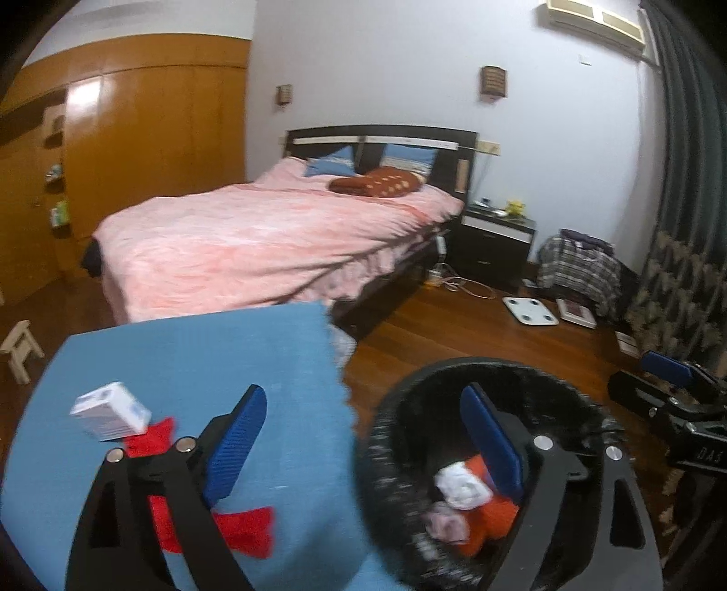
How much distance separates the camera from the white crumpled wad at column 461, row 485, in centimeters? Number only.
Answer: 31.1
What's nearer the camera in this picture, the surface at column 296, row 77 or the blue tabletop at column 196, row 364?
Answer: blue tabletop at column 196, row 364
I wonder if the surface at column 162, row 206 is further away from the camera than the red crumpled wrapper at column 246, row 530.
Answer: Yes.
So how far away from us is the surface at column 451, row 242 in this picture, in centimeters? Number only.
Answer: 175.3
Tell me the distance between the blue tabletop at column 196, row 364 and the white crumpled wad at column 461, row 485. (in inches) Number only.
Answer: 16.3
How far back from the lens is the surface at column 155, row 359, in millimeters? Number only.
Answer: 341
